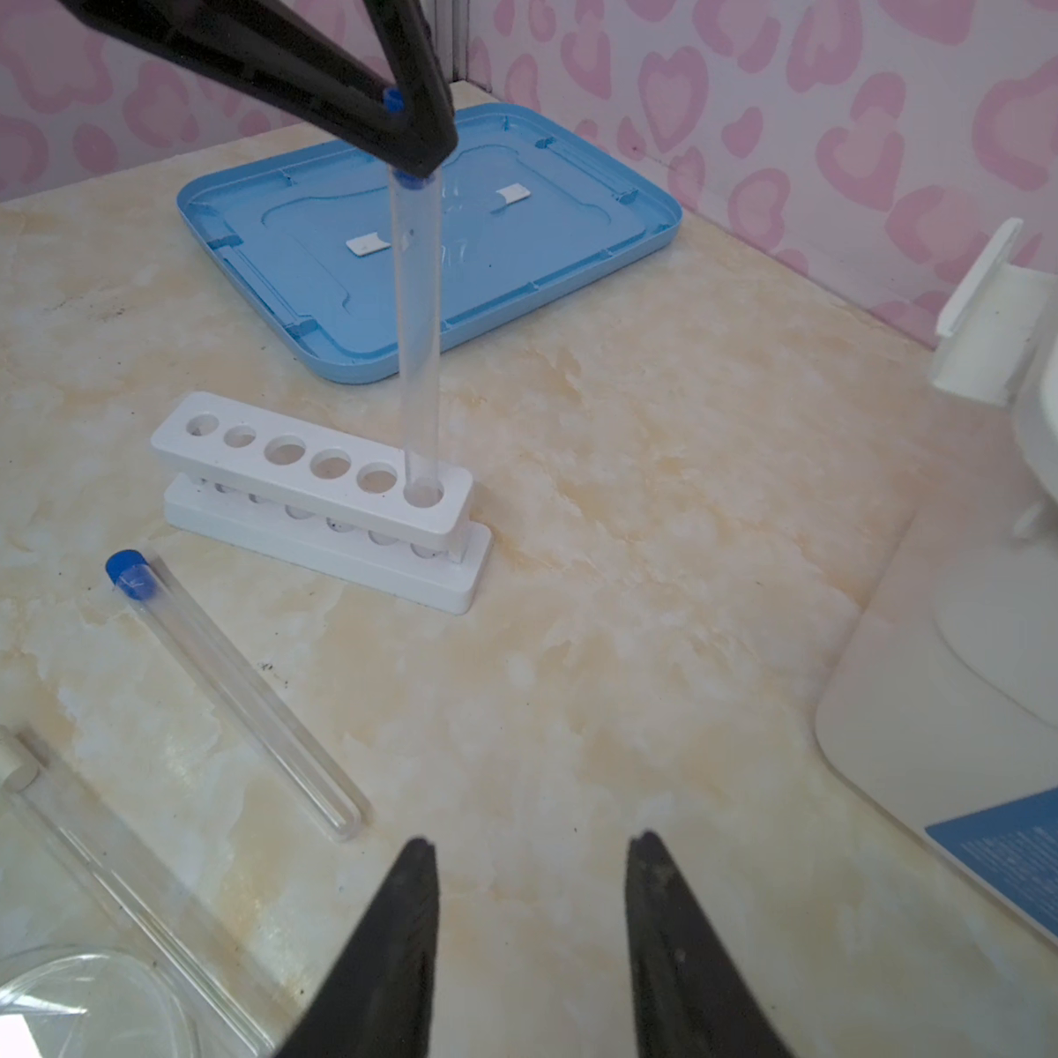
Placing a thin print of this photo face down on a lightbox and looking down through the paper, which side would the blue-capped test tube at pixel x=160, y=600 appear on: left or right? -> right
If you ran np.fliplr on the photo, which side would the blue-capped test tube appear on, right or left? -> right
